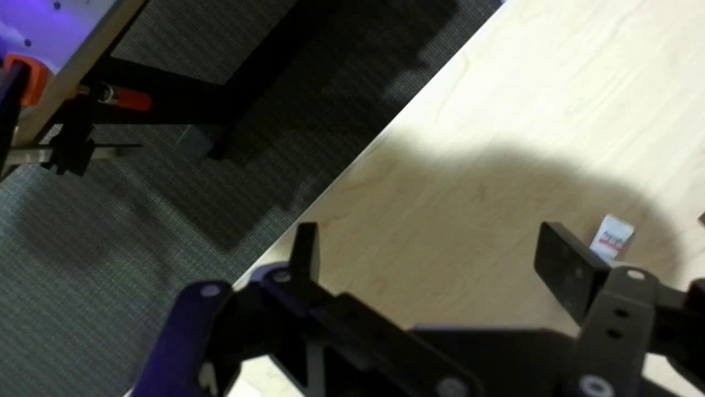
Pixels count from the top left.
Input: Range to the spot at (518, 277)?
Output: 0.356 meters
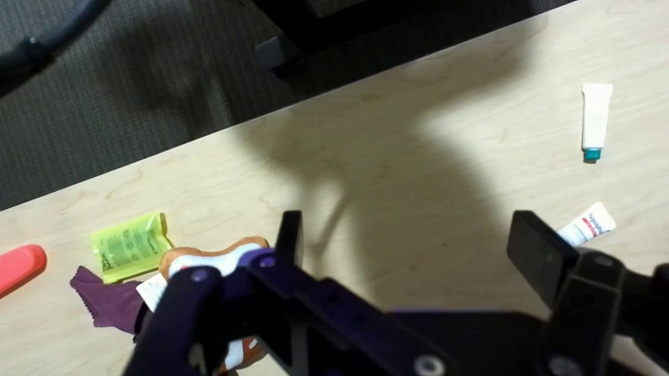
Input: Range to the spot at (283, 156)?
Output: 0.408 meters
